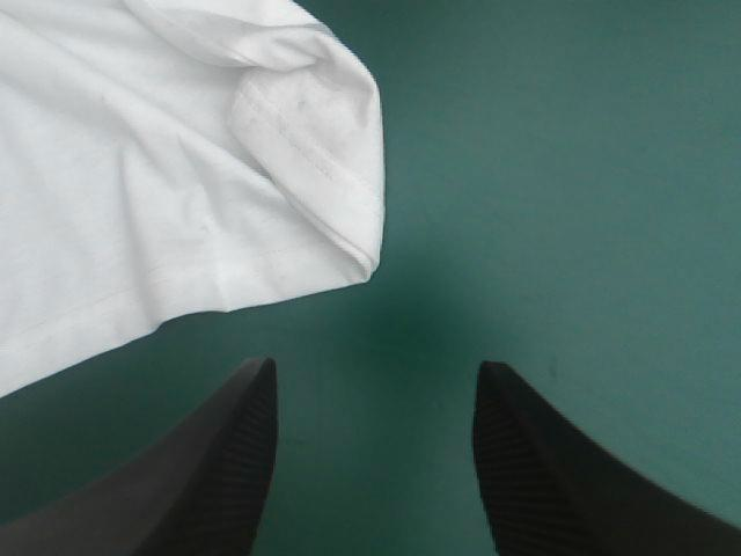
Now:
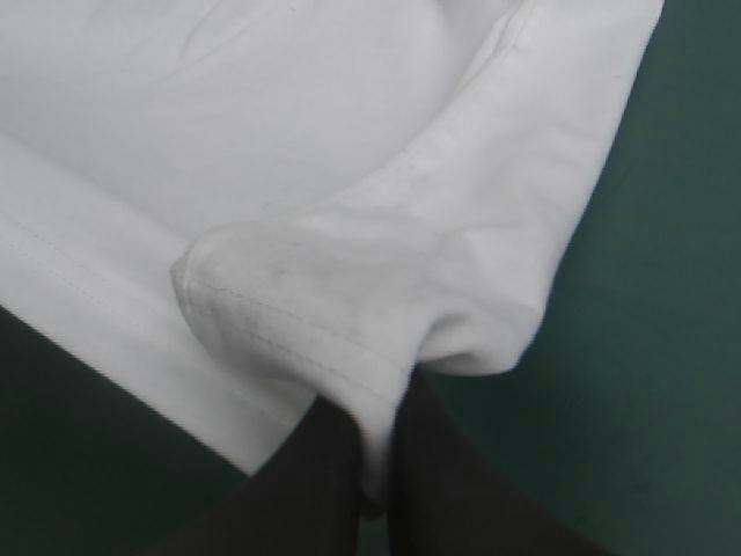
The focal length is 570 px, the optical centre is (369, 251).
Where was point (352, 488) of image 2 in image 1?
on the gripper
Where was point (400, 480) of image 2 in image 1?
on the gripper
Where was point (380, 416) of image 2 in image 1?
moved
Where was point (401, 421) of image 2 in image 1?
on the gripper
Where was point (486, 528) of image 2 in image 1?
on the gripper
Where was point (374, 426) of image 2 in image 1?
moved
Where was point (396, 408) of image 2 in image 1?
on the gripper
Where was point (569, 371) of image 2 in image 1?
out of view
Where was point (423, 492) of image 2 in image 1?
on the gripper
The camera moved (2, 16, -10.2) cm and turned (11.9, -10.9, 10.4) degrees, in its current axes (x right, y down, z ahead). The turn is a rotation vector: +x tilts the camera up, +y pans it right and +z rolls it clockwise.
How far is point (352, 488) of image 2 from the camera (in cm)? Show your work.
In image 1: it moves with the camera, so can't triangulate
Estimated depth ~ 7.3 cm
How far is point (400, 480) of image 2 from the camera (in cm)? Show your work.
In image 1: it moves with the camera, so can't triangulate
Estimated depth ~ 8.7 cm
